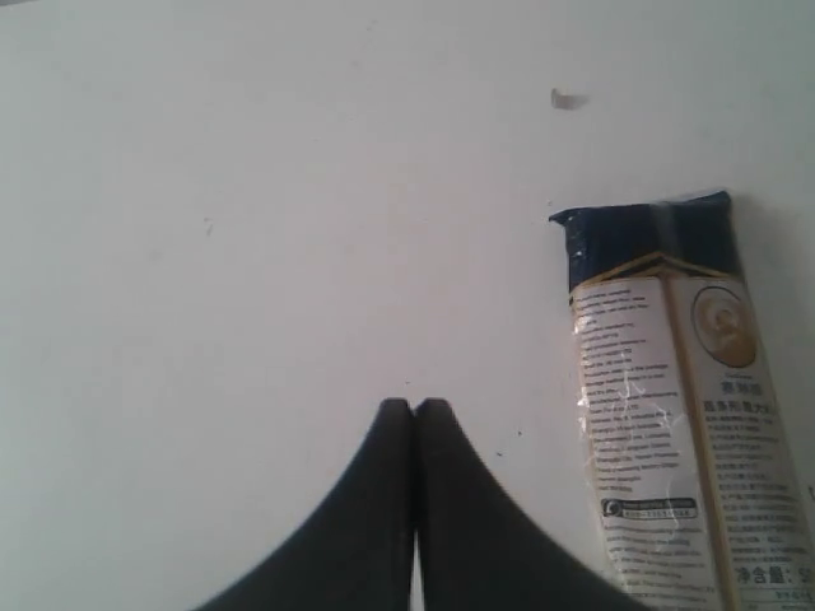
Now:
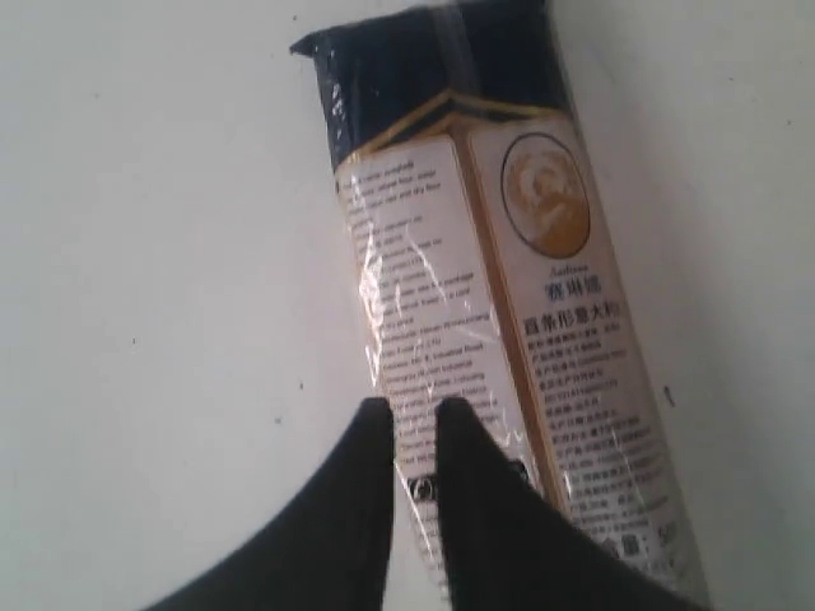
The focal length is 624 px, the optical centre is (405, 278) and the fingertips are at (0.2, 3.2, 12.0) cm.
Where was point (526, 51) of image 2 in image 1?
[715, 237]
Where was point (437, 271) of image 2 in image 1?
[640, 360]
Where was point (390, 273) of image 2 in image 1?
[605, 357]
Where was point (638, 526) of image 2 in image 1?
[783, 561]
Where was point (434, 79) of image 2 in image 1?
[650, 243]
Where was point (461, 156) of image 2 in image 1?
[665, 291]
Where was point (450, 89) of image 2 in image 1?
[660, 251]
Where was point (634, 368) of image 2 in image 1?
[784, 453]
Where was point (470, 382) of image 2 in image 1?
[658, 438]
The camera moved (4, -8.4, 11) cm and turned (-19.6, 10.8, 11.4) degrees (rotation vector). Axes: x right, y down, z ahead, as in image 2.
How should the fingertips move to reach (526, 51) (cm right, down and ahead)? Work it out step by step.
Same point in image 1: (715, 237)
Lens distortion: small
Without the rotation = (715, 237) rotated by (19.6, -10.8, -11.4) degrees = (566, -32)
Parallax in y = -32 - 51 = -83 px
Pixels from centre = -32 - 278 = -310 px
Depth = (focal length · move down - pixels from centre · move ahead) / parallax = (624 · (-8.4) - (-310) · 11) / (-83) = (-5241.6 - (-3410)) / (-83) = -1831.6 / (-83) = 22.1 cm
Right of the camera = (x - centre x) · depth / focal length = (526 - 405) · 22.1 / 624 = 4.3 cm
Down from the camera = (y - centre y) · depth / focal length = (51 - 278) · 22.1 / 624 = -8.0 cm
Offset = (right, down, depth) - fingertips = (4.3, -8.0, 22.1) - (0.2, 3.2, 12.0) = (4.1, -11.2, 10.1) cm
Would closing now pinch that exact spot? no
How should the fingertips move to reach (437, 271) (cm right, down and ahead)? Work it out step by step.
Same point in image 1: (640, 360)
Lens distortion: small
Without the rotation = (640, 360) rotated by (19.6, -10.8, -11.4) degrees = (507, 110)
Parallax in y = 110 - 271 = -161 px
Pixels from centre = 110 - 278 = -168 px
Depth = (focal length · move down - pixels from centre · move ahead) / parallax = (624 · (-8.4) - (-168) · 11) / (-161) = (-5241.6 - (-1848)) / (-161) = -3393.6 / (-161) = 21.1 cm
Right of the camera = (x - centre x) · depth / focal length = (437 - 405) · 21.1 / 624 = 1.1 cm
Down from the camera = (y - centre y) · depth / focal length = (271 - 278) · 21.1 / 624 = -0.2 cm
Offset = (right, down, depth) - fingertips = (1.1, -0.2, 21.1) - (0.2, 3.2, 12.0) = (0.9, -3.4, 9.1) cm
Would closing now pinch that exact spot? no
